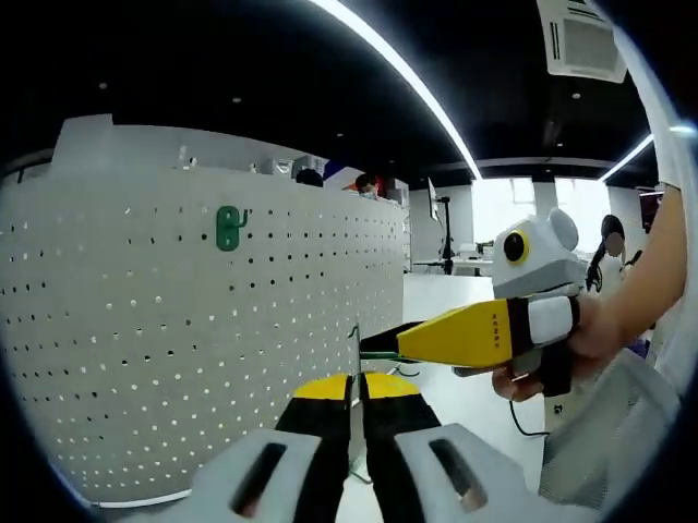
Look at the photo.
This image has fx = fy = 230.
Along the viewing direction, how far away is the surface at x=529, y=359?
Looks like 9.2 cm.

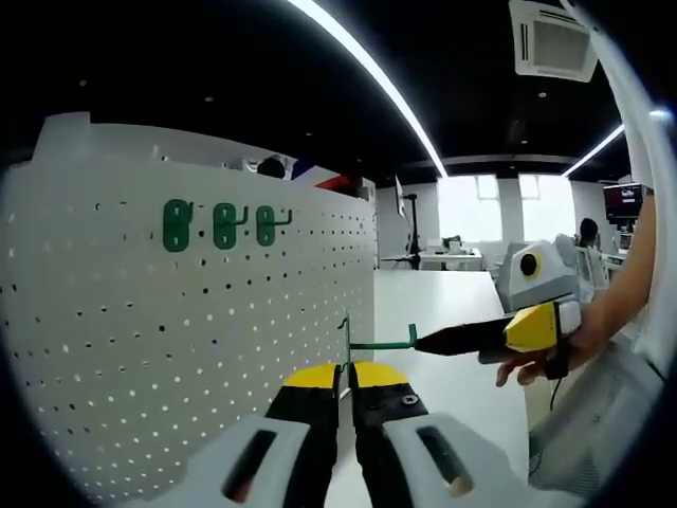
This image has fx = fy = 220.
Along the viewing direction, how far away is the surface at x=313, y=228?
Looks like 30.6 cm.

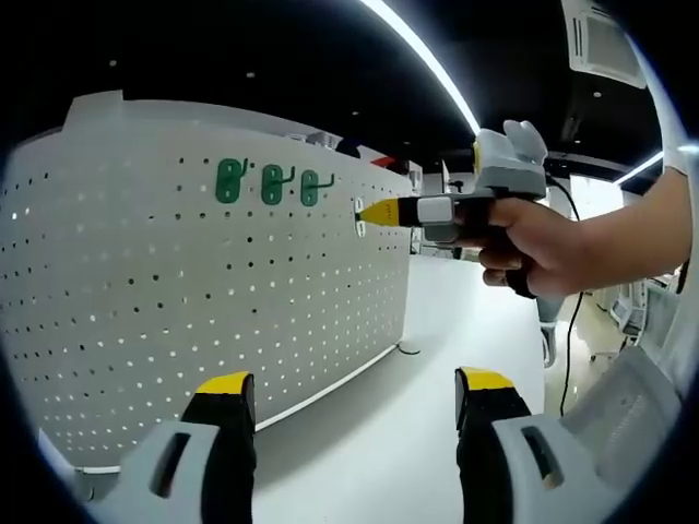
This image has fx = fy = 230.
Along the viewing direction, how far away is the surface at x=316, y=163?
Looks like 26.8 cm.

